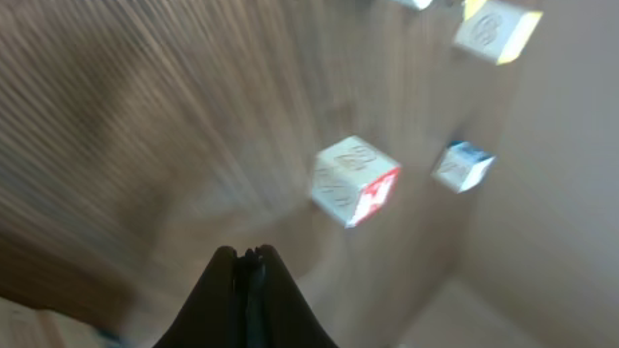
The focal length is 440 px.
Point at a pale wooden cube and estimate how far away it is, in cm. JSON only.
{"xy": [493, 34], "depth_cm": 24.9}
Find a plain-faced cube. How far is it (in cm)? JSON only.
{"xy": [466, 161], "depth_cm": 36.3}
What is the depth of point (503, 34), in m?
0.245
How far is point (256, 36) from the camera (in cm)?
15.2
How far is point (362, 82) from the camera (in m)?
0.219
